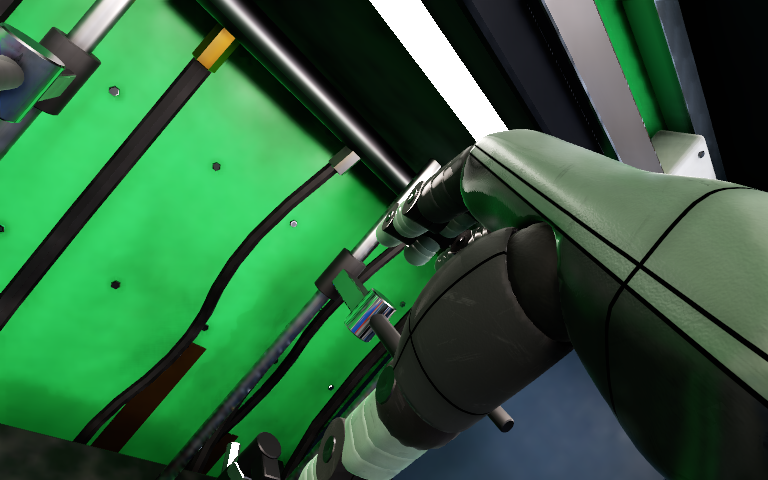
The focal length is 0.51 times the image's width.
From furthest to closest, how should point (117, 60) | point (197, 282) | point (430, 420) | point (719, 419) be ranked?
1. point (197, 282)
2. point (117, 60)
3. point (430, 420)
4. point (719, 419)

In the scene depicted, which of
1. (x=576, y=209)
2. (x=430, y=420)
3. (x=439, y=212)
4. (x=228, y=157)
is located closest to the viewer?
(x=576, y=209)

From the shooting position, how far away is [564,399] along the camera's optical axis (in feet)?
1.684

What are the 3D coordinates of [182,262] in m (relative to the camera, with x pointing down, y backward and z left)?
(0.030, -0.543, 0.273)

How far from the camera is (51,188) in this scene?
1.490 ft

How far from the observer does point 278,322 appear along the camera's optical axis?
63.9 centimetres

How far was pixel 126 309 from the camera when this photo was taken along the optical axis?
53.5 centimetres

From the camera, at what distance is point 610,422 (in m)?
0.467

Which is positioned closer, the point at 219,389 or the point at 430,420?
the point at 430,420

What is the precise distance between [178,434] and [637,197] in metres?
0.746

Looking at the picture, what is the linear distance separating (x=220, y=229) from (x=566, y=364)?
1.643ft

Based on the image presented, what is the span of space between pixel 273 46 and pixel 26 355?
1.623 feet

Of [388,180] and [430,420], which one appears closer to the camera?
[430,420]

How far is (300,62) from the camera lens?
0.388 metres

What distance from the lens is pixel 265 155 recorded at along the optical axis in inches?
21.15

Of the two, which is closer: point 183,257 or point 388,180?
point 388,180

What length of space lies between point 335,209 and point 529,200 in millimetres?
521

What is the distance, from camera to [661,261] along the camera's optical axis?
0.066 m

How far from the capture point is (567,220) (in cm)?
8.5

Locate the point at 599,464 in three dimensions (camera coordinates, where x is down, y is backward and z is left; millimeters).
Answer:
(253, -452, -243)

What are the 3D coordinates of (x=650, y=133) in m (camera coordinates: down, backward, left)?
(-0.119, -0.448, -0.298)

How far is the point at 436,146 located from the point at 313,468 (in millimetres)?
302
